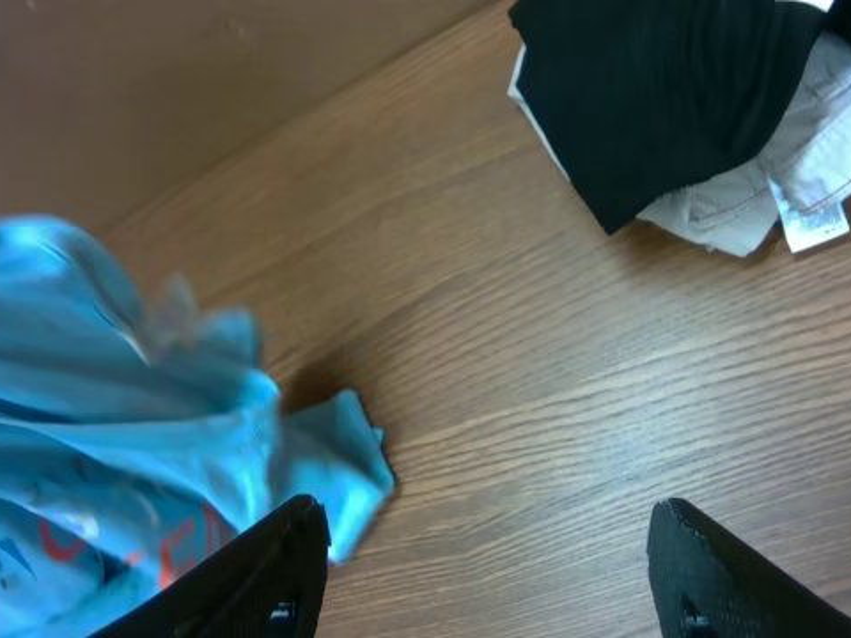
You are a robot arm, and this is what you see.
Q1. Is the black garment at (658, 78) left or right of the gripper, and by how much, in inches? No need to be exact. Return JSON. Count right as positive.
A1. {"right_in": 4}

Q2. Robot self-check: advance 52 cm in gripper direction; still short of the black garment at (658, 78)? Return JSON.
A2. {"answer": false}

